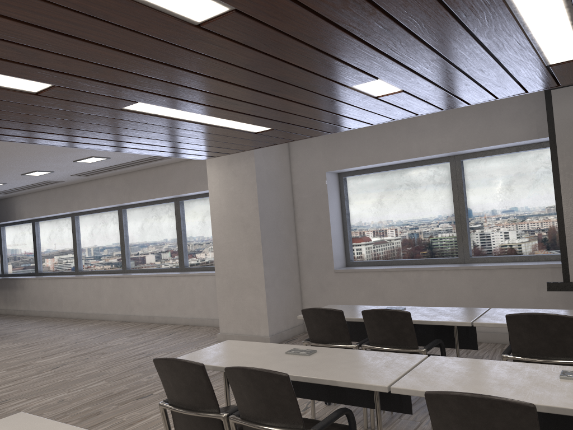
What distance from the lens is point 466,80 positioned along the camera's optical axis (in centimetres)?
338

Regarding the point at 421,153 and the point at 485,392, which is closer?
the point at 485,392

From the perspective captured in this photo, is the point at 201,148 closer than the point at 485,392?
No

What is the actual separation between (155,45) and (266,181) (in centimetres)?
473

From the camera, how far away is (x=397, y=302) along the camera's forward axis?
21.8 ft

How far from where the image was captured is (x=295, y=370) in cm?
274

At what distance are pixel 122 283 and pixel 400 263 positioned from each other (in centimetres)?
575

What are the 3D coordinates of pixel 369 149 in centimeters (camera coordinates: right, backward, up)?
(113, -681, 91)

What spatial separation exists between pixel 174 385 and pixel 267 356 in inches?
25.3

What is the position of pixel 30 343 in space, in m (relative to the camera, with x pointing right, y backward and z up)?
(-4.33, -8.40, -2.17)

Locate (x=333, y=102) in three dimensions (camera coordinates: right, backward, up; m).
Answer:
(0.35, -3.66, 0.83)

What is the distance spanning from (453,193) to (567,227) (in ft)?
5.80

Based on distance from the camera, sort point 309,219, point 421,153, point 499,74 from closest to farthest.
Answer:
1. point 499,74
2. point 421,153
3. point 309,219

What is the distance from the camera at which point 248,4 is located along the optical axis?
1.97 metres

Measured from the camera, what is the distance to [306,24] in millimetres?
2212

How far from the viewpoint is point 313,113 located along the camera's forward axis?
3959 mm

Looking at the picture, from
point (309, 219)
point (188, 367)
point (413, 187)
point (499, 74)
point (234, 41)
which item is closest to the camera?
point (234, 41)

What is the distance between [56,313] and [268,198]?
7.00 meters

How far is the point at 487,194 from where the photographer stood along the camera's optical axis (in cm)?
635

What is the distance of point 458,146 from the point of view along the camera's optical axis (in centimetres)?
613

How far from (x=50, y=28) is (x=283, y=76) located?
4.33 ft

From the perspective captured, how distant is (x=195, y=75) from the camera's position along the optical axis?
9.12 feet

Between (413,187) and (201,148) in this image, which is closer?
(201,148)
